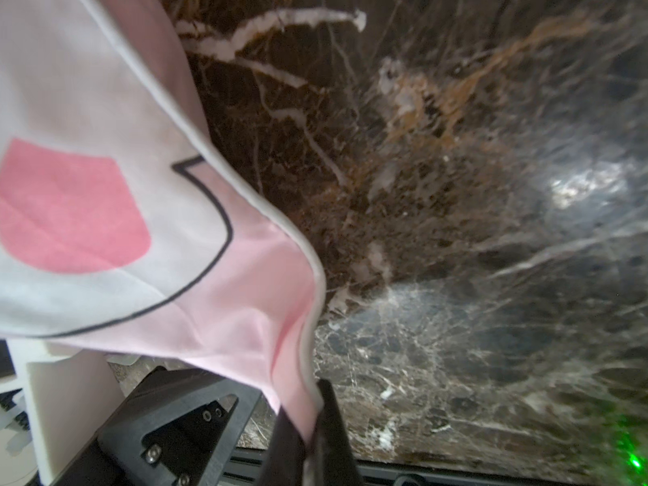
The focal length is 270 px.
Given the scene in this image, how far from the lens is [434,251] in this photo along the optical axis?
10.1 cm

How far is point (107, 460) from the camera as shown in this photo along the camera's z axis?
0.130m

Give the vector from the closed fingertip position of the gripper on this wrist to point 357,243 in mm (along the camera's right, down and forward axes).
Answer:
(19, -50, 16)

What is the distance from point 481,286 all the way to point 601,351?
0.131 feet

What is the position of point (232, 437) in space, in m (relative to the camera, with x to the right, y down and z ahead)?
(-0.050, 0.097, 0.144)

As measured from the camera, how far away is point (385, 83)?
3.31 inches

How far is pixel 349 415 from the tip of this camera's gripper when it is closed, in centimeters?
8.5

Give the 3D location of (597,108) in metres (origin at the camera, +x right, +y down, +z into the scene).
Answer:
(0.066, -0.031, 0.070)

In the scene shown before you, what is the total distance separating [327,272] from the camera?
0.406ft

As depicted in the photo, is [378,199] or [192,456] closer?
[378,199]

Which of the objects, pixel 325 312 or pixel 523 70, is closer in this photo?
pixel 523 70

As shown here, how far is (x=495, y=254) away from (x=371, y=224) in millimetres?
42

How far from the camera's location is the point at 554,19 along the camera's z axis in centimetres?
6.6

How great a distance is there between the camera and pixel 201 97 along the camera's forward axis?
110 millimetres

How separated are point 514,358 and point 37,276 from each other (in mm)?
148

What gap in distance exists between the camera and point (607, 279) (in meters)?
0.085

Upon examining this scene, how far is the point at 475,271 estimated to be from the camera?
9.9 cm

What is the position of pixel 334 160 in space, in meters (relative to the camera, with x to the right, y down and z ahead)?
(0.004, -0.028, 0.100)

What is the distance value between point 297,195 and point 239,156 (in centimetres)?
3.0

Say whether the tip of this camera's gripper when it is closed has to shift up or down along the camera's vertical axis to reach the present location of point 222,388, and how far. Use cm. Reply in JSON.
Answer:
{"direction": "down", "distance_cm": 2.1}

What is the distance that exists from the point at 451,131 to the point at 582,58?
0.029 meters

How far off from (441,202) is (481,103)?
0.028 meters

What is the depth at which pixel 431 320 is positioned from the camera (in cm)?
11.4

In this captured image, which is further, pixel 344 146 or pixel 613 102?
pixel 344 146

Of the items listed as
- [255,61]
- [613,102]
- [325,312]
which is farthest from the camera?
[325,312]

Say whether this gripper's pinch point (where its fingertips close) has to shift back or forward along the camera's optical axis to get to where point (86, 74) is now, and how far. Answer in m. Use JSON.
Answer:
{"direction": "back", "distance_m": 0.045}

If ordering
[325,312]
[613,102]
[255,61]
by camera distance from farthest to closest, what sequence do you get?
[325,312] → [255,61] → [613,102]
